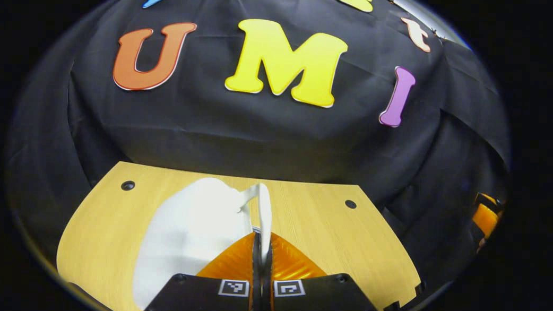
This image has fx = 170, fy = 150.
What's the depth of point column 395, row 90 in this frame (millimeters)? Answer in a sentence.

Looking through the camera, point column 395, row 90 is about 488 millimeters away.

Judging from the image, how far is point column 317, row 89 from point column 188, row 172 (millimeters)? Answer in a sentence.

The straight-line distance between point column 317, row 89 and point column 188, row 172 is 540 millimeters.

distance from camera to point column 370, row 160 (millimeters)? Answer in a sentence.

In camera coordinates, point column 370, row 160 has a depth of 642 millimeters.

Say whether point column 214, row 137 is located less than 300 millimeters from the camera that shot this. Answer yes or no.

No.

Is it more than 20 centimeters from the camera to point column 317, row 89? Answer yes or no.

Yes.

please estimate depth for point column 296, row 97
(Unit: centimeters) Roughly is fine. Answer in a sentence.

Point column 296, row 97 sits 48 centimeters from the camera.

